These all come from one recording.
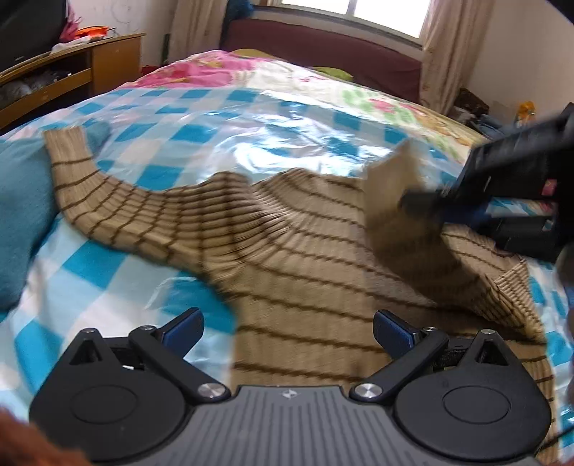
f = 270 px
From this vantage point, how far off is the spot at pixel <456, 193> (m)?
0.116 m.
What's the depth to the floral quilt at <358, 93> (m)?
0.862 m.
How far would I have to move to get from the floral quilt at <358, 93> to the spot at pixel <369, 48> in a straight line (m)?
1.304 m.
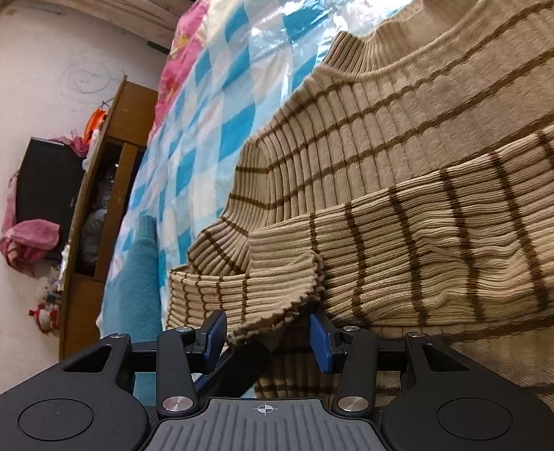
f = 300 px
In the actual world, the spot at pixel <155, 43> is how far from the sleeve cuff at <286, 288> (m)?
2.500 m.
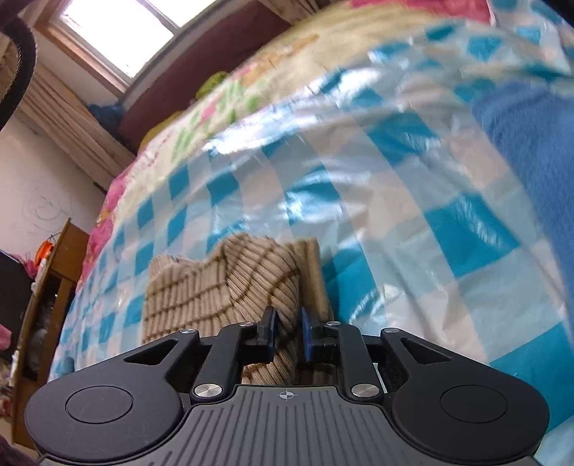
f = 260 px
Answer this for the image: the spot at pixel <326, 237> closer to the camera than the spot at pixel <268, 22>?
Yes.
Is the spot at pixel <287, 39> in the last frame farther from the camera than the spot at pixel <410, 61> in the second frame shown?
Yes.
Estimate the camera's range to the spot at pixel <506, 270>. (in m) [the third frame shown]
0.127 m.
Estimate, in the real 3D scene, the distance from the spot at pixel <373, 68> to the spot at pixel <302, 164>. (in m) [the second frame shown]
0.086 m.
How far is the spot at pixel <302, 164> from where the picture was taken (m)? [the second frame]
0.210 m.
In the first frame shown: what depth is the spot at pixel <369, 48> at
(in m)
1.605 m.
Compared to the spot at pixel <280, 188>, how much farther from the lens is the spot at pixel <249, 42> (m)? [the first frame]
1.431 m.
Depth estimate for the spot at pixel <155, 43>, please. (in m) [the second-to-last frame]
1.925 m.
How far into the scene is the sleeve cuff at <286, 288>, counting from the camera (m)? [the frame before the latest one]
0.164 m.
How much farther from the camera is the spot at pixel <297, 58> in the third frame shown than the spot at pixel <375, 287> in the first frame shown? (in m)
0.313 m.
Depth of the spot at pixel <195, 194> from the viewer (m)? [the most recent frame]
0.415 m.
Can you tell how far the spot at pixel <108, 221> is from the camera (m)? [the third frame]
0.829 m.
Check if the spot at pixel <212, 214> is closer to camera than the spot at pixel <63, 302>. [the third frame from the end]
No.
